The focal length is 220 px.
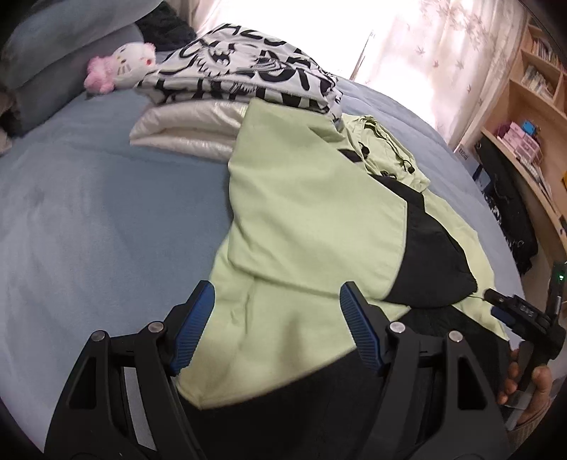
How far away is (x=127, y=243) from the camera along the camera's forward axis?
0.619 feet

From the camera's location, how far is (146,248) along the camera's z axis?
0.633ft

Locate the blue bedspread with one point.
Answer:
[88, 212]

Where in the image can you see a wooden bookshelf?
(532,106)

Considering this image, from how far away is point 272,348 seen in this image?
0.163m

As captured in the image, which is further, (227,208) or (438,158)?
(438,158)

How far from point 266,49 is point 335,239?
401 mm

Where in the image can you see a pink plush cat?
(118, 67)

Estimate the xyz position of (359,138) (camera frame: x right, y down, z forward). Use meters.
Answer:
(0.190, -0.211, 0.479)

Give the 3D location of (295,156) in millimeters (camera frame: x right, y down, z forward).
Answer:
(17, -83, 254)

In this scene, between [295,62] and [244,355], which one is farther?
[295,62]

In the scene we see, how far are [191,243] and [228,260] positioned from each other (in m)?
0.047

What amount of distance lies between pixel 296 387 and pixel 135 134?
398mm

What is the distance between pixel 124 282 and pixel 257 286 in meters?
0.130

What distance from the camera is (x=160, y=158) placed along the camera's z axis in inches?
10.99

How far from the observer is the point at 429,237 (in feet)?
0.973

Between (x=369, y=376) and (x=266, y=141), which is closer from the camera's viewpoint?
(x=369, y=376)

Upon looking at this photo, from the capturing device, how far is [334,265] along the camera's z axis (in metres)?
0.222

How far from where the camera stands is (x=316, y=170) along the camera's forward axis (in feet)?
0.842

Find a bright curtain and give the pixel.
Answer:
(443,46)

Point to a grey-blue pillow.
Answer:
(52,61)

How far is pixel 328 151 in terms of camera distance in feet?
0.878
